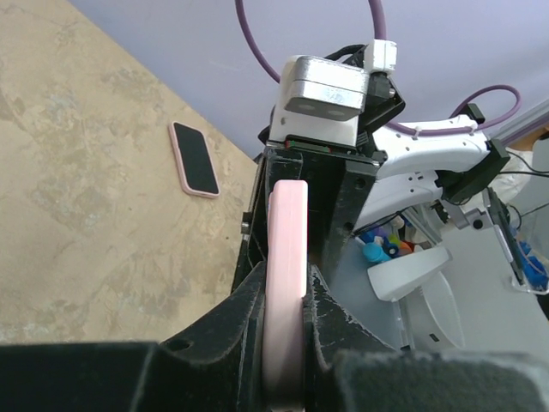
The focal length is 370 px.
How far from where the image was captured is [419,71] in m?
0.704

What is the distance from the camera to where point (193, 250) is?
0.580 meters

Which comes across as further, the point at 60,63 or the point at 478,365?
the point at 60,63

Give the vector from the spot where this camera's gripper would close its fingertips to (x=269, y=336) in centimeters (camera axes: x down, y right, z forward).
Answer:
(0.8, -0.7, -5.4)

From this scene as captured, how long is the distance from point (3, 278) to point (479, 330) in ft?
8.964

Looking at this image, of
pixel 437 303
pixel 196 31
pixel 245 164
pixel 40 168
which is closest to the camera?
pixel 40 168

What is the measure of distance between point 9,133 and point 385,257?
84.1cm

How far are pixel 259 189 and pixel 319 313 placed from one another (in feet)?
0.614

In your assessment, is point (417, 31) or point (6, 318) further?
point (417, 31)

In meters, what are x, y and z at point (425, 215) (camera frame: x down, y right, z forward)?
(0.038, 0.635, 1.502)

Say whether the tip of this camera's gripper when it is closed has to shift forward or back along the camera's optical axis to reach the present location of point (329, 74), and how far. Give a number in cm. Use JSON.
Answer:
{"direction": "forward", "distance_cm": 4.8}

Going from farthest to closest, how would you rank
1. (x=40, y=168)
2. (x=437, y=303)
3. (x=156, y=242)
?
1. (x=437, y=303)
2. (x=156, y=242)
3. (x=40, y=168)

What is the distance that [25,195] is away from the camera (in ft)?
1.441

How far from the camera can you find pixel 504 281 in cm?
242.3

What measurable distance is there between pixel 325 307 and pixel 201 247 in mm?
515

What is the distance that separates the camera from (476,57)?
0.674 metres

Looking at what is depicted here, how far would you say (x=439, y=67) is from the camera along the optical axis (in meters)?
0.695

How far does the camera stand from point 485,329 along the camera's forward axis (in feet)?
7.779

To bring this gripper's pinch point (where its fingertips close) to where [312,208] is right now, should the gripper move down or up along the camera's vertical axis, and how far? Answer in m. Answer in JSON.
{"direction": "up", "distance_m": 0.024}

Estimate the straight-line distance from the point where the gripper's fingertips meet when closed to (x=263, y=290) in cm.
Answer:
3.8

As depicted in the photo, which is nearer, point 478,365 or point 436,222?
point 478,365

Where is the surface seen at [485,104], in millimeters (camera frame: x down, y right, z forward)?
(-211, 437, 726)

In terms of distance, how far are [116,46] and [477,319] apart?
8.744 ft

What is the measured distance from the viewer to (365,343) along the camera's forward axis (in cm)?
6.9

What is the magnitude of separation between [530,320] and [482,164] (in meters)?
2.332

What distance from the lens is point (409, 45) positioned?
67.5 cm

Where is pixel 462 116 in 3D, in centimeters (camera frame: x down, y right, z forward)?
(-11.6, 24.3, 45.5)
